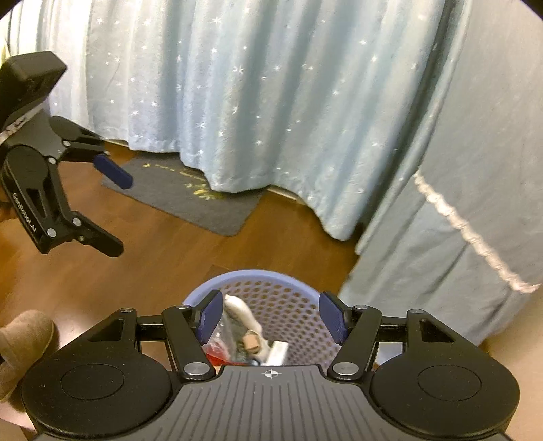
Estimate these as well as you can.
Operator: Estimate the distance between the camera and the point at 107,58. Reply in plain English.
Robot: From the lens, the point at 107,58 is about 0.69 m away.
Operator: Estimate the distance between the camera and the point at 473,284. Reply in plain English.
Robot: From the lens, the point at 473,284 is about 0.32 m away.
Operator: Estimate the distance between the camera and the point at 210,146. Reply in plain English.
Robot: From the lens, the point at 210,146 is about 0.77 m away.
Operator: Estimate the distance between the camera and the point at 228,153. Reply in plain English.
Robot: From the lens, the point at 228,153 is about 0.73 m away.
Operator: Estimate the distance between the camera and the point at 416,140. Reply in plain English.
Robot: From the lens, the point at 416,140 is about 0.49 m away.
